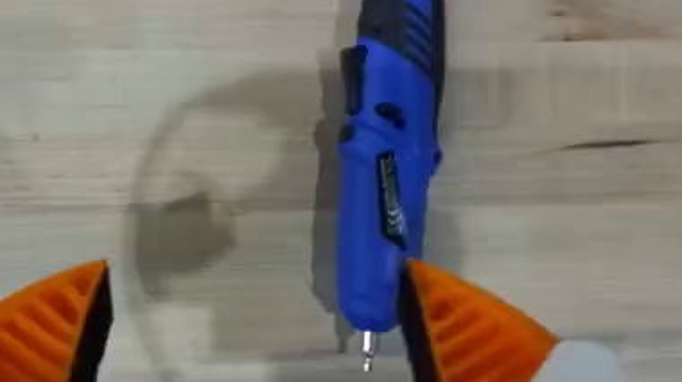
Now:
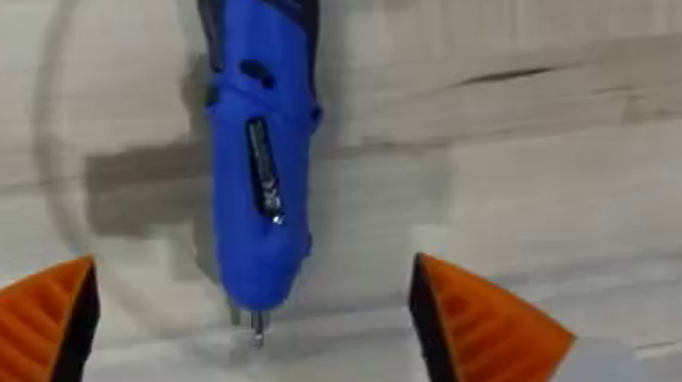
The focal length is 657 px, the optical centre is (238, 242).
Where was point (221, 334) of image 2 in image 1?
[326, 360]
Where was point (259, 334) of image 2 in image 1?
[366, 361]
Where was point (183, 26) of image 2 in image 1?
[322, 79]
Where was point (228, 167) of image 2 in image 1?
[357, 196]
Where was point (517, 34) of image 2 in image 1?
[618, 109]
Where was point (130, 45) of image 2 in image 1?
[275, 91]
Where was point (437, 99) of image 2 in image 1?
[542, 160]
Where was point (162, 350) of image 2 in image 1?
[270, 371]
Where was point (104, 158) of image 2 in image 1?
[241, 186]
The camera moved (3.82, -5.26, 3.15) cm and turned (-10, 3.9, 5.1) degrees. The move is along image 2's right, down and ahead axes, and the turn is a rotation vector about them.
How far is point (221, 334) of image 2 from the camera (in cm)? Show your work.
Same point in image 1: (326, 360)
Lens distortion: small
Without the rotation = (326, 360) rotated by (10, -3.9, -5.1) degrees = (285, 238)
Shift in y = 238 - 334 = -96 px
Pixels from centre = 238 - 242 = -4 px
Depth = (focal length * move down - pixels from centre * move ahead) / shift = (657 * (-5.26) - (-4) * 3.15) / (-96) = (-3455.82 - (-12.6)) / (-96) = -3443.22 / (-96) = 35.9 cm
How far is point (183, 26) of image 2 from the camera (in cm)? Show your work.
Same point in image 1: (322, 79)
Lens distortion: small
Without the rotation = (322, 79) rotated by (10, -3.9, -5.1) degrees = (260, -53)
Shift in y = -53 - 26 = -79 px
Pixels from centre = -53 - 242 = -295 px
Depth = (focal length * move down - pixels from centre * move ahead) / shift = (657 * (-5.26) - (-295) * 3.15) / (-79) = (-3455.82 - (-929.25)) / (-79) = -2526.57 / (-79) = 32.0 cm
